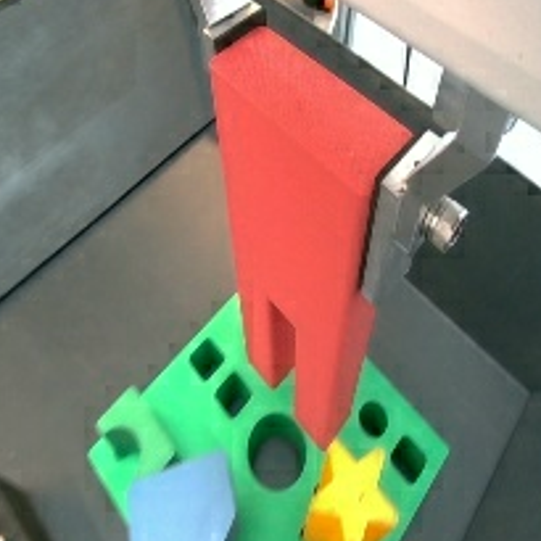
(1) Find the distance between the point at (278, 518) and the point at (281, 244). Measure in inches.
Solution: 9.9 inches.
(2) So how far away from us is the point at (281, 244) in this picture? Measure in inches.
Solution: 5.8 inches.
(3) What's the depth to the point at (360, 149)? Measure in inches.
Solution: 4.3 inches.
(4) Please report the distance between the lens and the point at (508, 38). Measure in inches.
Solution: 2.5 inches.
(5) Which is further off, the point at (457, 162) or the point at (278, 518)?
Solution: The point at (278, 518).
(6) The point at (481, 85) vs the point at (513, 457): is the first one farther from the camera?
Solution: No.
